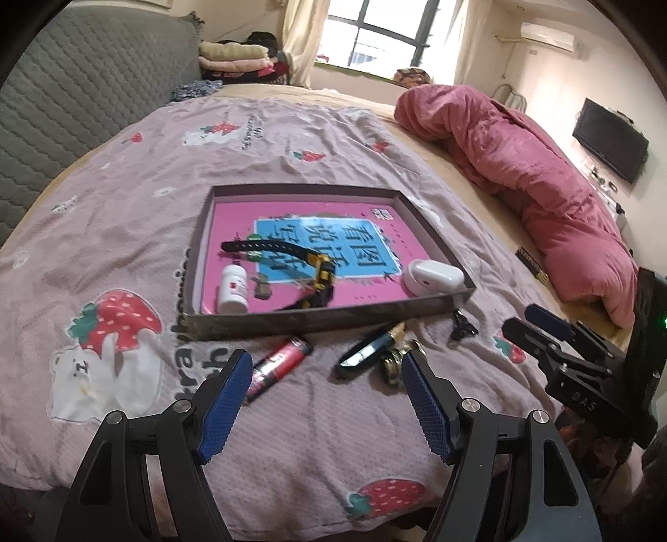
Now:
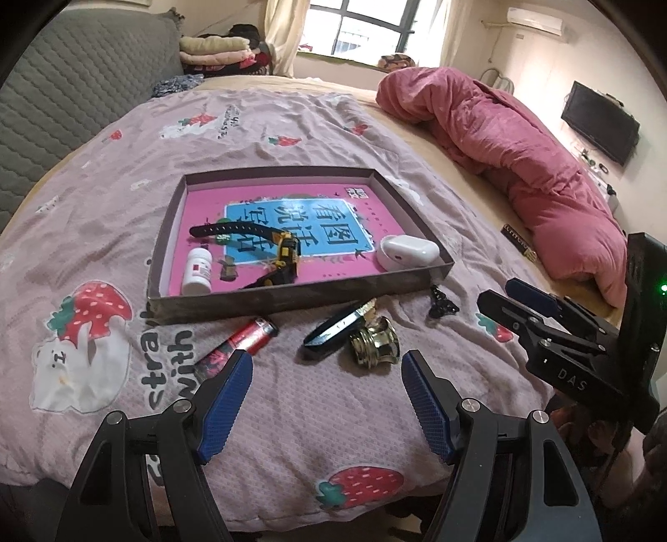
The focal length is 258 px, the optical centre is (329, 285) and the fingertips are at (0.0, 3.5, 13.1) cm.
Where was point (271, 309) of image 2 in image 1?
[305, 329]
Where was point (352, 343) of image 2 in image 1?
[384, 364]
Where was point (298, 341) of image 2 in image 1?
[331, 360]
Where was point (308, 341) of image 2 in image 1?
[342, 361]
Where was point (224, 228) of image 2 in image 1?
[256, 245]
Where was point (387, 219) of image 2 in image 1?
[412, 242]
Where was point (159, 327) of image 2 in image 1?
[194, 344]
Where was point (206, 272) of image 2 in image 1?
[243, 290]
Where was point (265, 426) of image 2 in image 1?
[301, 442]
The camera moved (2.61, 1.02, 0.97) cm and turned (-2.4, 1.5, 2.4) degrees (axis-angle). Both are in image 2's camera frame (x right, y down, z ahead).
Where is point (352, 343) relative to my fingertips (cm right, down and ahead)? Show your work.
In image 1: (384, 364)
Lens distortion: too large to triangulate
Depth by eye ≈ 20.7 cm
Right of the camera = (x - centre x) · depth / focal length = (352 - 329) · 20.7 / 258 = 1.8 cm
Down from the camera = (y - centre y) · depth / focal length = (343 - 285) · 20.7 / 258 = 4.7 cm
Offset = (right, down, depth) - fingertips = (1.8, 4.7, 20.7) - (0.0, 3.5, 13.1) = (1.8, 1.2, 7.6) cm
If I closed now, would that point be between the fingertips? no
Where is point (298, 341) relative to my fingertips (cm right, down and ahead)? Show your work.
In image 1: (331, 360)
Lens distortion: small
Corrected for the turn = (331, 360) rotated by (2.4, -1.5, -2.4) degrees = (327, 348)
Parallax in x = 327 - 298 = 29 px
Pixels from centre = 327 - 329 = -2 px
Depth = (focal length · move right - pixels from centre · move ahead) / parallax = (258 · 2.61 - (-2) · 0.97) / 29 = (673.38 - (-1.94)) / 29 = 675.32 / 29 = 23.3 cm
Right of the camera = (x - centre x) · depth / focal length = (298 - 329) · 23.3 / 258 = -2.8 cm
Down from the camera = (y - centre y) · depth / focal length = (341 - 285) · 23.3 / 258 = 5.1 cm
Offset = (right, down, depth) - fingertips = (-2.8, 5.1, 23.3) - (0.0, 3.5, 13.1) = (-2.8, 1.6, 10.2) cm
If I closed now, would that point be between the fingertips? no
